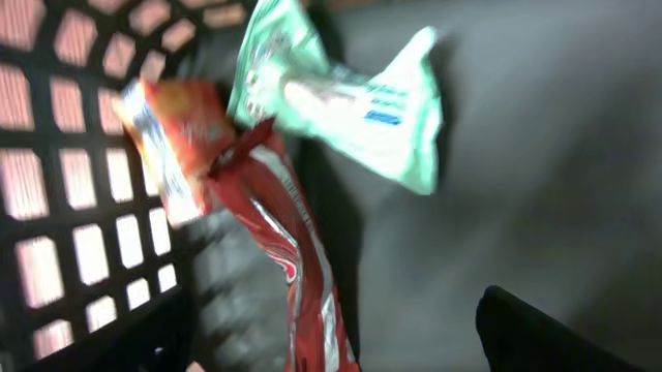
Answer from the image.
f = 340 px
After going 1 in forward, am I still short of the red packet at (281, 229)? Answer in JSON.
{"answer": true}
Sighting down the gripper, is the red packet at (281, 229) within 0.6 in of that line? Answer in JSON.
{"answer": false}
